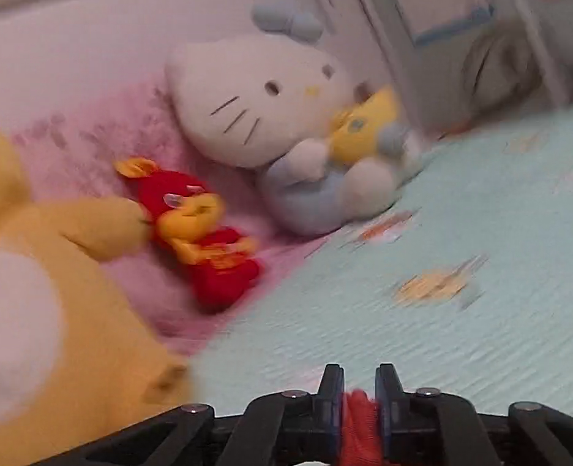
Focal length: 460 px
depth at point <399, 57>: 206.1 centimetres.
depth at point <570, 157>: 38.6 centimetres.
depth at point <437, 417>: 8.3 centimetres.
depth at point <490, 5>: 167.4 centimetres.
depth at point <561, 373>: 20.0 centimetres.
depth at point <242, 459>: 7.0 centimetres.
